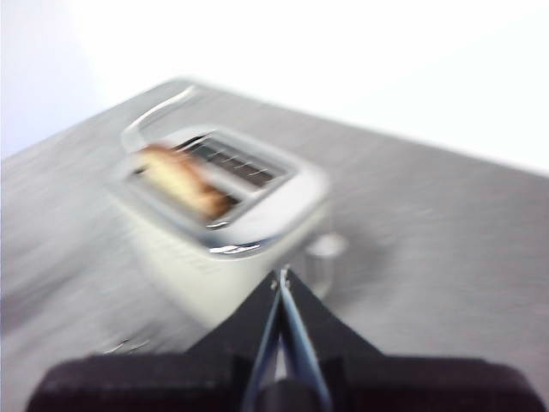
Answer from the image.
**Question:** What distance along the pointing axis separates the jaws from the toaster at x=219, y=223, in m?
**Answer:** 0.235 m

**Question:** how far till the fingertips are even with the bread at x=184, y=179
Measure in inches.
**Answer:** 10.6 in

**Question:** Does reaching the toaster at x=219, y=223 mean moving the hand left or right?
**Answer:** left

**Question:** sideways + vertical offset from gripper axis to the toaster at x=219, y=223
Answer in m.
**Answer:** 0.060 m to the left, then 0.079 m down

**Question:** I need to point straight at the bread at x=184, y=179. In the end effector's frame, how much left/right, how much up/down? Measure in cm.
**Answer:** 9.8 cm to the left, then 4.6 cm down

